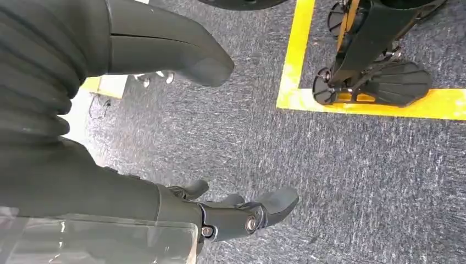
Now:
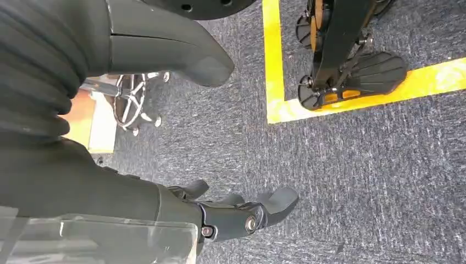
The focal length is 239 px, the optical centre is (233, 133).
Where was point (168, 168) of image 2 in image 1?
[171, 127]
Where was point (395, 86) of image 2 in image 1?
[412, 101]
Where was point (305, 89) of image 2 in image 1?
[321, 83]
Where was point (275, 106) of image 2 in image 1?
[287, 91]
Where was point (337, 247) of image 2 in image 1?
[311, 238]
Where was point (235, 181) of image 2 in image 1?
[232, 154]
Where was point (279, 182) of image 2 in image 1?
[273, 167]
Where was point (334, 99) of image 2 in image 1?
[347, 99]
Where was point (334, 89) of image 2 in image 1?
[349, 90]
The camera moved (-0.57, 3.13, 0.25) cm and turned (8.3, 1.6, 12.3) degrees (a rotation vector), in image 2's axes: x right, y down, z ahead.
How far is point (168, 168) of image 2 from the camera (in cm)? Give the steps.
In image 1: (171, 127)
Lens distortion: small
With the camera's turn undone = (171, 127) rotated by (-8.3, -1.6, -12.3) degrees = (167, 176)
Disparity in y = 176 - 168 = 8 px, too small to triangulate
Depth ≈ 102.3 cm
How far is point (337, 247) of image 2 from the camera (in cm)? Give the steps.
In image 1: (311, 238)
Lens distortion: small
With the camera's turn undone = (311, 238) rotated by (-8.3, -1.6, -12.3) degrees = (335, 260)
Disparity in y = 260 - 247 = 13 px
Pixels from centre = 260 - 133 = 127 px
Depth = (focal length · move down - pixels from centre · move ahead) / disparity = (239 · 3.13 - 127 · 0.25) / 13 = (748.07 - 31.75) / 13 = 716.32 / 13 = 55.1 cm
